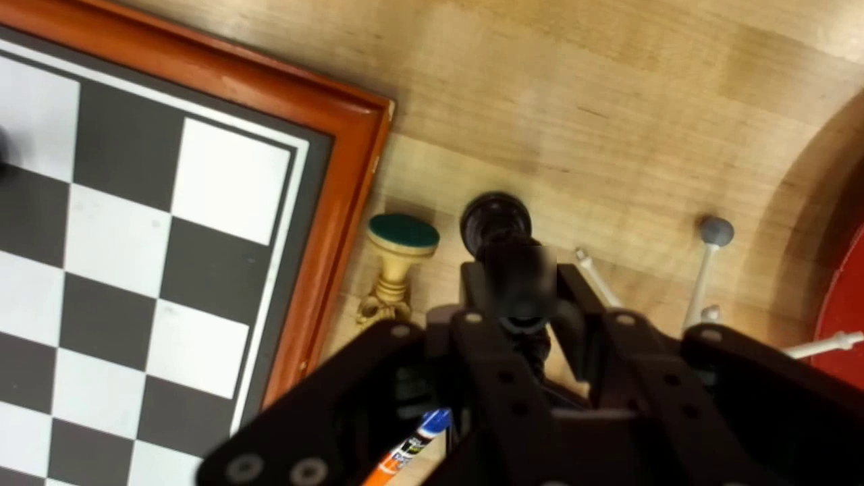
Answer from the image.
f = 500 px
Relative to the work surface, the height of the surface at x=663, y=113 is 0 centimetres.
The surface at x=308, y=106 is 2 centimetres above the work surface.
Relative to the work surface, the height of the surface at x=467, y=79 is 0 centimetres.
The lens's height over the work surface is 21 centimetres.
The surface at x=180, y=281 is 2 centimetres above the work surface.
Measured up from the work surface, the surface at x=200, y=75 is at 2 centimetres.
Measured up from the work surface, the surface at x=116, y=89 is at 2 centimetres.
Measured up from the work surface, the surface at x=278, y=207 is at 2 centimetres.
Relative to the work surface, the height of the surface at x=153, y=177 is 2 centimetres.
